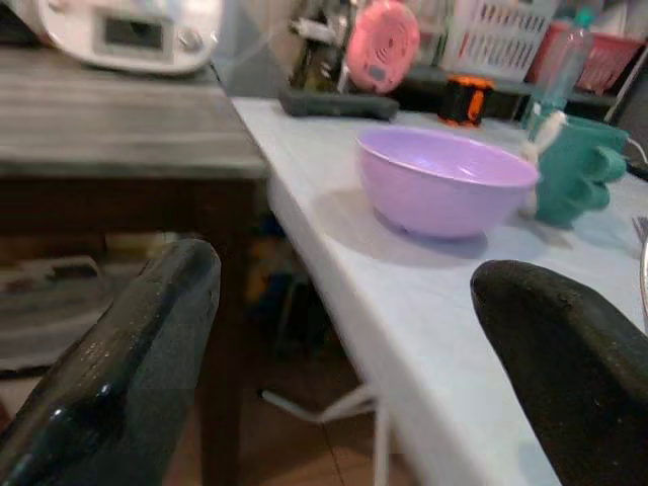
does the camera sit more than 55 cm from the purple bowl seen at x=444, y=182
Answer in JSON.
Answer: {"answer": false}
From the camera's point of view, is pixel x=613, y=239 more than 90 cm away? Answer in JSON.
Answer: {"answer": false}
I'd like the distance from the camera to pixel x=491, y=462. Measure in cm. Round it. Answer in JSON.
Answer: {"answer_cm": 16}
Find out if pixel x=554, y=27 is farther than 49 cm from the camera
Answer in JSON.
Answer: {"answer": true}
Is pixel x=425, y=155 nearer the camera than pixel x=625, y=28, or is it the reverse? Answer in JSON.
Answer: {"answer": "pixel x=425, y=155"}
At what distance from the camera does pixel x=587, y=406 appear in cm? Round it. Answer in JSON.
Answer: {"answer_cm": 7}
